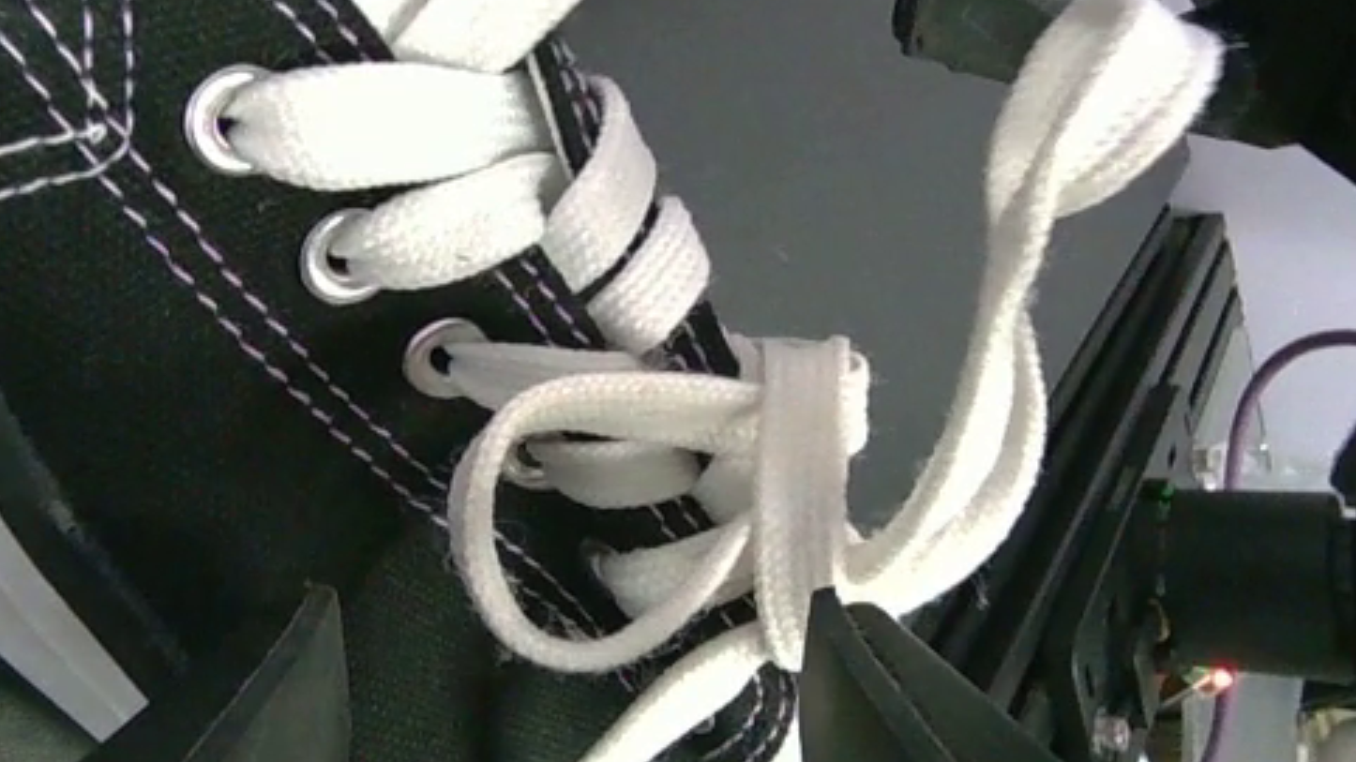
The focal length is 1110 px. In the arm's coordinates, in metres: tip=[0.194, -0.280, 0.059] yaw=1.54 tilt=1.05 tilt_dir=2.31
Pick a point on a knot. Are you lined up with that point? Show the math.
Knot: at (800, 510)
Going straight down, the gripper lands at: (534, 656)
Offset right in the picture ≈ 0.020 m
Offset up in the picture ≈ 0.013 m
Picture right, in the arm's axes = (cos(yaw), sin(yaw)) = (cos(1.54), sin(1.54)) = (0.031, 1.000)
Picture up, in the arm's axes = (-sin(yaw), cos(yaw)) = (-1.000, 0.031)
Move = offset right × picture right + offset up × picture up = 0.020 × (0.031, 1.000) + 0.013 × (-1.000, 0.031) = (-0.012, 0.020) m
Goal = tip + move = (0.194, -0.280) + (-0.012, 0.020) = (0.182, -0.260) m
Distance to move = √((-0.012)² + 0.020²) = 0.023 m
Lined up (within 0.02 m)? 0.023 ≥ 0.02, so no
